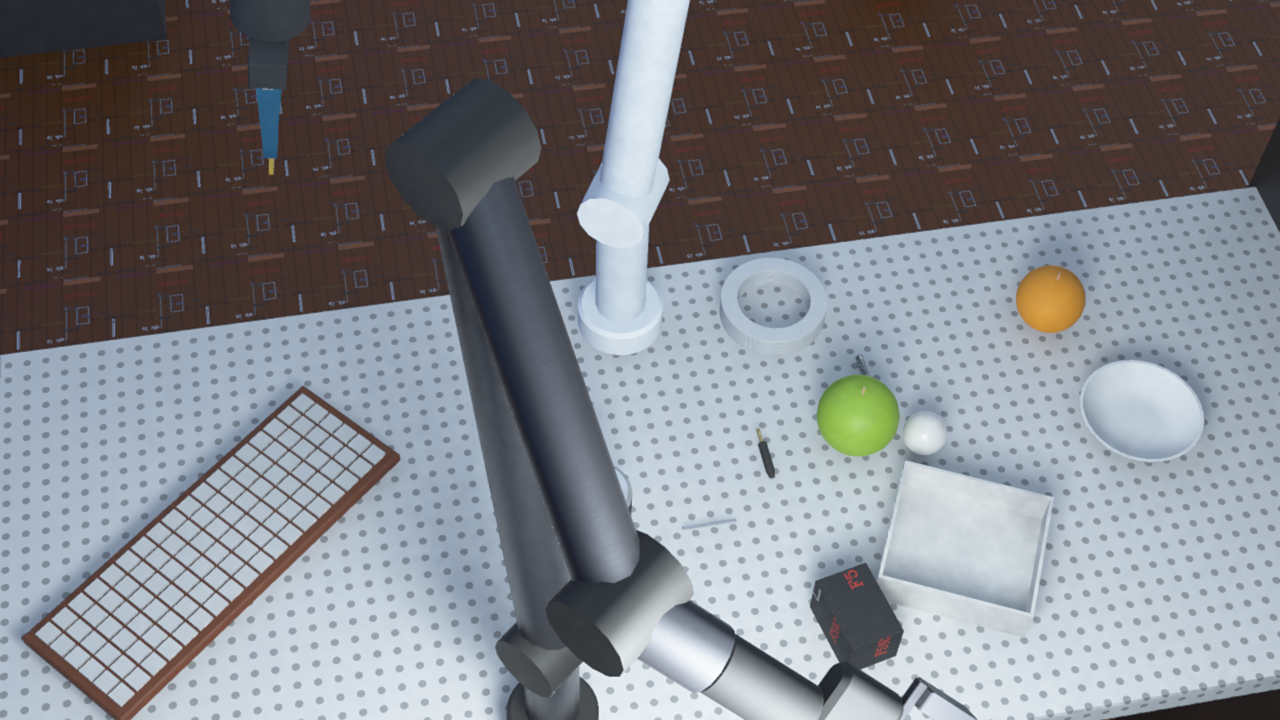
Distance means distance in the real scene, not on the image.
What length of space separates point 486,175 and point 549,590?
1.446ft

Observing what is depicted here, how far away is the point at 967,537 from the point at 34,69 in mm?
2296

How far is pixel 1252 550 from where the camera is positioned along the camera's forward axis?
170.6 cm

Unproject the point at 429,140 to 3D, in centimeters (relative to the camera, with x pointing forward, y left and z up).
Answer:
(100.0, 11.8, 12.3)

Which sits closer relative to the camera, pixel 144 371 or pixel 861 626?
pixel 861 626

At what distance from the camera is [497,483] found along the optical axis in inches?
49.24

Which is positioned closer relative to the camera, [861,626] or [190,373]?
[861,626]

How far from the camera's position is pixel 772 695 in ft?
3.575

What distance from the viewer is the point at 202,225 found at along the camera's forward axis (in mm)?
3128

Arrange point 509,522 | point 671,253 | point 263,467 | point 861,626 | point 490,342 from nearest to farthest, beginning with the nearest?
point 490,342, point 509,522, point 861,626, point 263,467, point 671,253

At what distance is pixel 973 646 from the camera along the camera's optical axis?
5.373 feet

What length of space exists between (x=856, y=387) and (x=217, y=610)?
0.631 meters

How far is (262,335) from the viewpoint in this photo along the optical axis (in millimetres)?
1823

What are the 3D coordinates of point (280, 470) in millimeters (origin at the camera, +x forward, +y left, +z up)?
(1709, 344, -106)

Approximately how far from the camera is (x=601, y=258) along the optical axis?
173.5 cm

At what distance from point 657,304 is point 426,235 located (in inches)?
54.28

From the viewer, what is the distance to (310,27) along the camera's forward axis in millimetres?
3425
